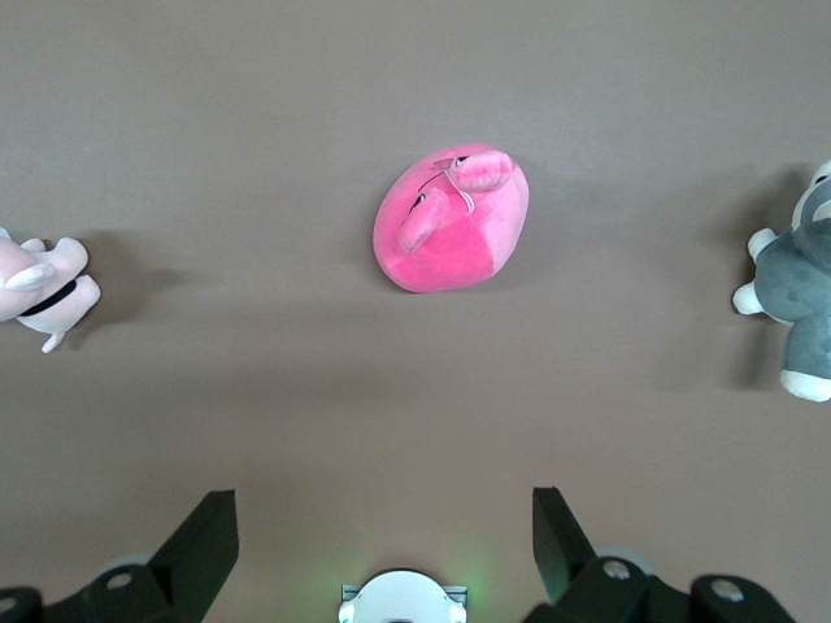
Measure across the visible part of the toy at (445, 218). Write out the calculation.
Actual size ≈ 16.1 cm
Edges: (377, 218), (523, 218)
Apparent size = 523 - 377 = 146 px
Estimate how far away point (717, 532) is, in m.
0.718
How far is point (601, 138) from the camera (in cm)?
62.0
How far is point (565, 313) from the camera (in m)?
0.661
